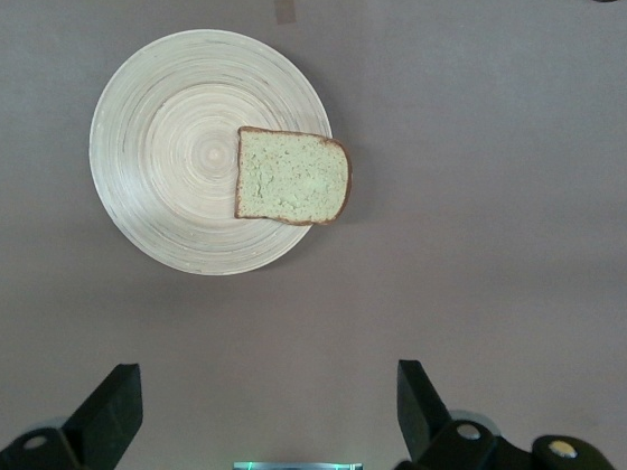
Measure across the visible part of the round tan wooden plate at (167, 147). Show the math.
Real span ≈ 30.0 cm
Edge pixels: (177, 269), (234, 32)
Span in pixels = √((234 - 177)² + (269 - 32)²) = 244 px
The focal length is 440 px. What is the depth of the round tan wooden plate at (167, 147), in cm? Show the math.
Depth = focal length × real span / span in pixels = 440 × 30.0 / 244 = 54.1 cm
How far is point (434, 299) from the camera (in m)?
0.593
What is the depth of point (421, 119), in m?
0.552
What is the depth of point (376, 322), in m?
0.602
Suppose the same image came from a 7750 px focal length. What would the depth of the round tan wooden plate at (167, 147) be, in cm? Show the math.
Depth = focal length × real span / span in pixels = 7750 × 30.0 / 244 = 952.9 cm
